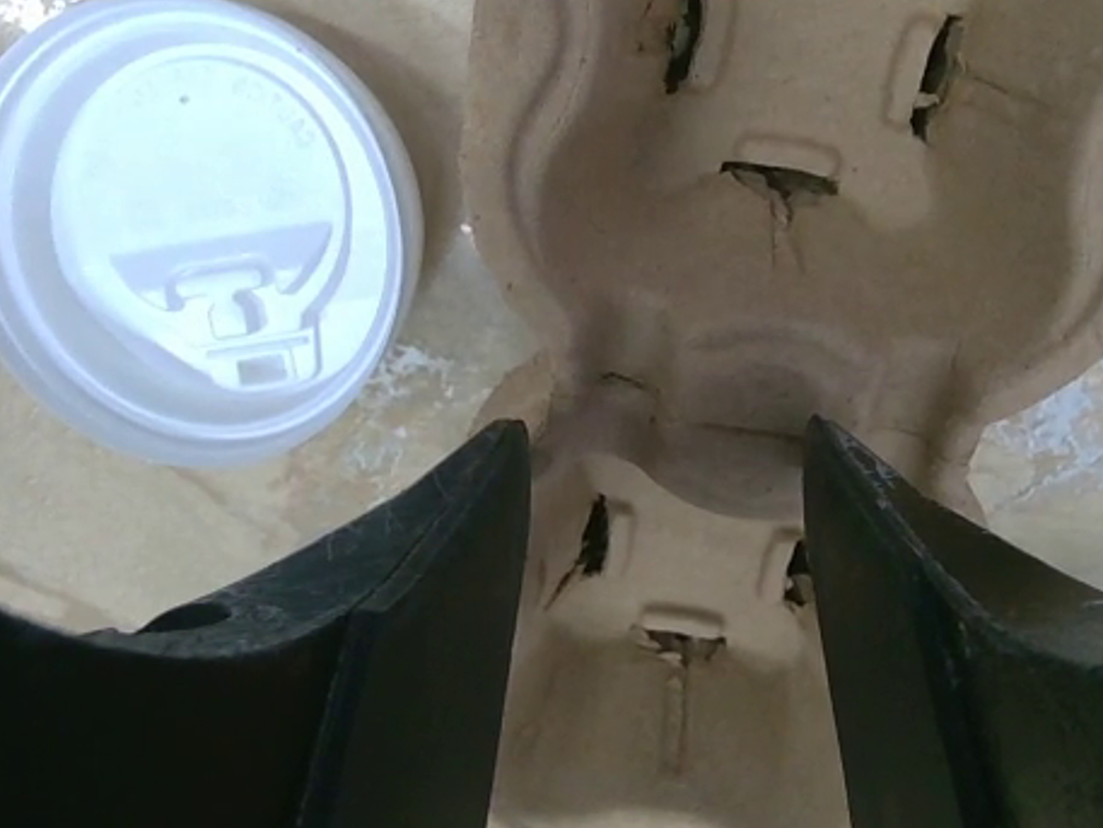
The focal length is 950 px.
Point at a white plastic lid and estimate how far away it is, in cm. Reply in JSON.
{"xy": [187, 201], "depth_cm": 19.7}
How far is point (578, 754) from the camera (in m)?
0.196
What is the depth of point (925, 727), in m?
0.077
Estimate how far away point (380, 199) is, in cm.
19.3
